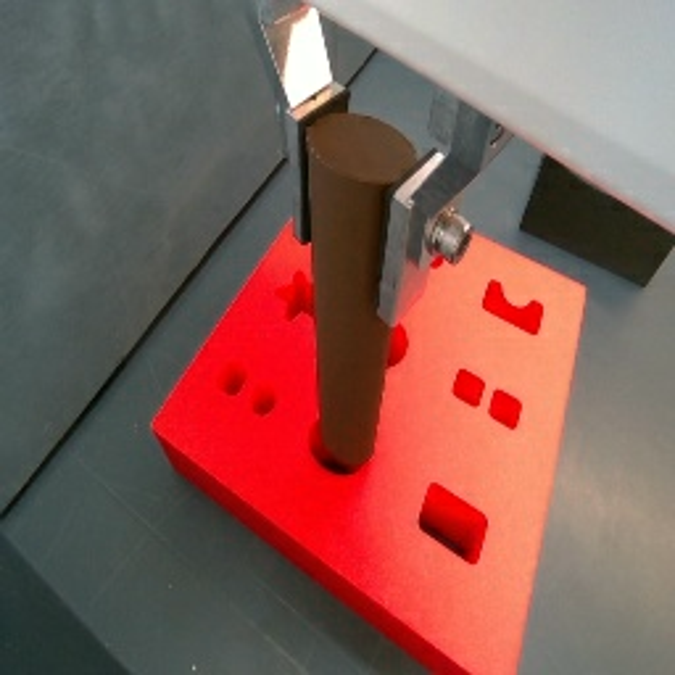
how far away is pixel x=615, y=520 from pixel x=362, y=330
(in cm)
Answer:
24.2 centimeters
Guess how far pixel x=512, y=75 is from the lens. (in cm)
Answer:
6.6 centimeters
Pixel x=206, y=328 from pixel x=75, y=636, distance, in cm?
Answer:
18.6 centimeters
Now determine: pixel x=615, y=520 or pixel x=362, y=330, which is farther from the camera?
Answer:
Pixel x=615, y=520
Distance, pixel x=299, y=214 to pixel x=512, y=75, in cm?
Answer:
9.1 centimeters
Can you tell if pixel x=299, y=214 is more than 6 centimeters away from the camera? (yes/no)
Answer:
Yes
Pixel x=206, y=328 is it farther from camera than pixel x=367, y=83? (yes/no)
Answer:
No
